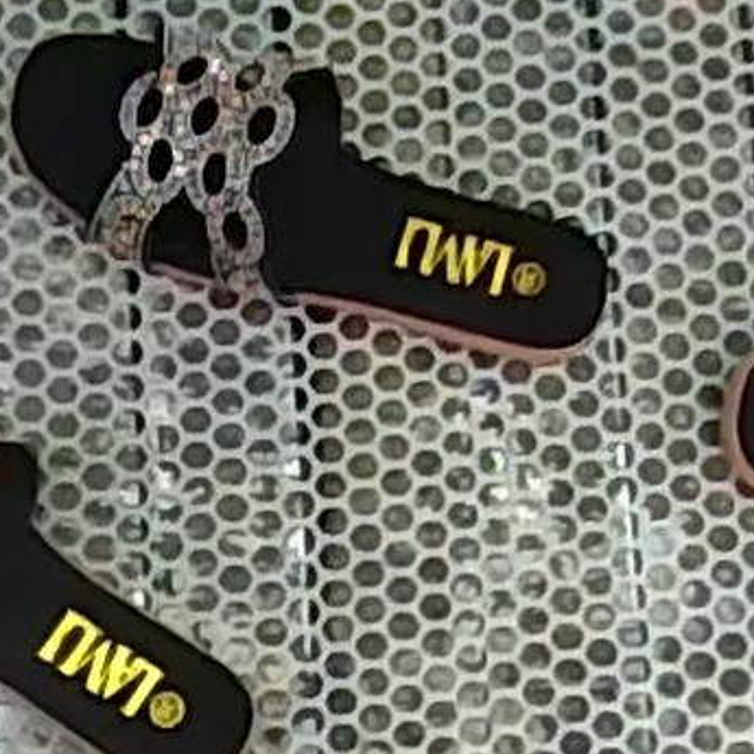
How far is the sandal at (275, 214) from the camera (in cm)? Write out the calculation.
Edge pixels: (11, 117), (606, 258)
Physical size ≈ 23.9 cm
Size in the image = √((606 - 11)² + (258 - 117)²) = 611 px
Focal length ≈ 1510 px
Distance = focal length × physical size / size in the image = 1510 × 23.9 / 611 = 59.1 cm
